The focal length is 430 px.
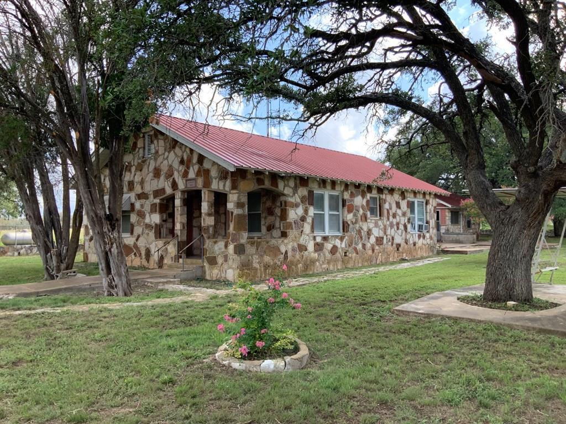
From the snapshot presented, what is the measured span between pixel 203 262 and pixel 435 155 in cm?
2598

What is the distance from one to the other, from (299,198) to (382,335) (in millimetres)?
7720

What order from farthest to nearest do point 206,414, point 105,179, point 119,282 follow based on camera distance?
point 105,179
point 119,282
point 206,414

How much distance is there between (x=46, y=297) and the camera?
8.91 m

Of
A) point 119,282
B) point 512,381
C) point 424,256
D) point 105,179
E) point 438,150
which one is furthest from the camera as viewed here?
point 424,256

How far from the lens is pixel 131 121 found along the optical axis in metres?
8.98

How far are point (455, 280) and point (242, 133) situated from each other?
9516 mm

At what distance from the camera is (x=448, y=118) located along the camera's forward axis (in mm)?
9867

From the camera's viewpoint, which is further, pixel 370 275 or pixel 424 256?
pixel 424 256

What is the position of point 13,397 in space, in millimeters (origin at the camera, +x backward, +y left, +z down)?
(-3863, 2397, 1654)

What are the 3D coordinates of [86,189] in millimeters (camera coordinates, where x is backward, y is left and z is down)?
(-9227, 4174, -487)

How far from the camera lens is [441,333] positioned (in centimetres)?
584

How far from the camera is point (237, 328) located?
4840 millimetres

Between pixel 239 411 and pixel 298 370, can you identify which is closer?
pixel 239 411

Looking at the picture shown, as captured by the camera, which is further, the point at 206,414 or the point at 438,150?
the point at 438,150

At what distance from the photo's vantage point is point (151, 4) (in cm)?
570

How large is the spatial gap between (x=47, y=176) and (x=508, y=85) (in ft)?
39.8

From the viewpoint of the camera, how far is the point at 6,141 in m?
10.9

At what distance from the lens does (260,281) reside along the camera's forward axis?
38.7 ft

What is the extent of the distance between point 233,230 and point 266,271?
5.20ft

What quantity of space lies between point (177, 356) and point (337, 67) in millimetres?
6256

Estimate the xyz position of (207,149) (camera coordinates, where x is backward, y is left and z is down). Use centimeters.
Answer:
(-1128, 196, -162)

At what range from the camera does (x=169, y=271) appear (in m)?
12.2
